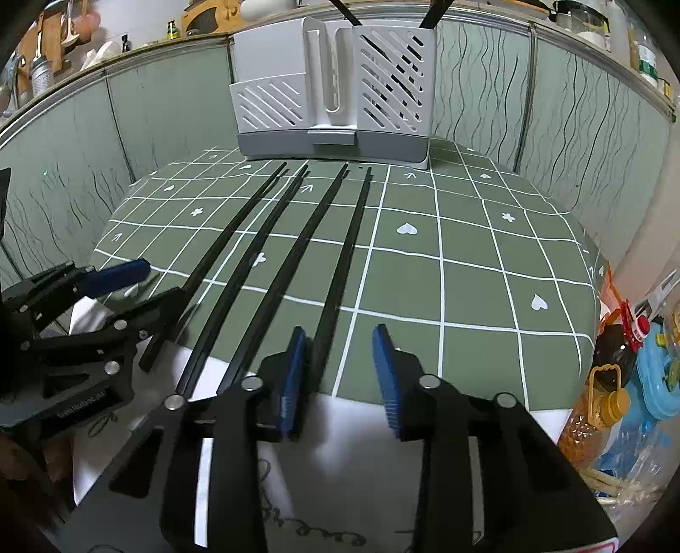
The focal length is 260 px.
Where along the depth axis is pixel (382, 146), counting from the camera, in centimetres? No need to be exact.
26 cm
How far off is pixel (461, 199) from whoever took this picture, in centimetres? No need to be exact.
22 cm
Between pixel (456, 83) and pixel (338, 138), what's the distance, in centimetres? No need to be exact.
42 cm
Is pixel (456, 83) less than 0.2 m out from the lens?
No
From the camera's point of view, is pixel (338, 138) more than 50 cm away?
No
